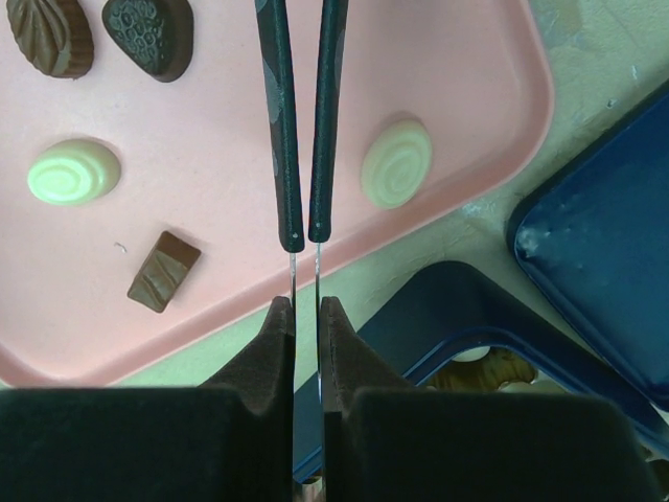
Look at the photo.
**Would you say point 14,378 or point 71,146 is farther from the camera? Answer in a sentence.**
As for point 14,378 and point 71,146, the farther away is point 14,378.

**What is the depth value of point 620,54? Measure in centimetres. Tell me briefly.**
The camera is separated from point 620,54 by 18.4 centimeters.

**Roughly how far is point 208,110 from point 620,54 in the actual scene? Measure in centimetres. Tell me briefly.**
distance from point 208,110 to point 620,54 is roughly 16.6 centimeters

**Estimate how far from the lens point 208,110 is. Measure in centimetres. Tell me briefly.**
Point 208,110 sits 18.4 centimeters from the camera.

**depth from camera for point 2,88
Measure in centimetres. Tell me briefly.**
The camera's distance to point 2,88 comes out to 17.6 centimeters.

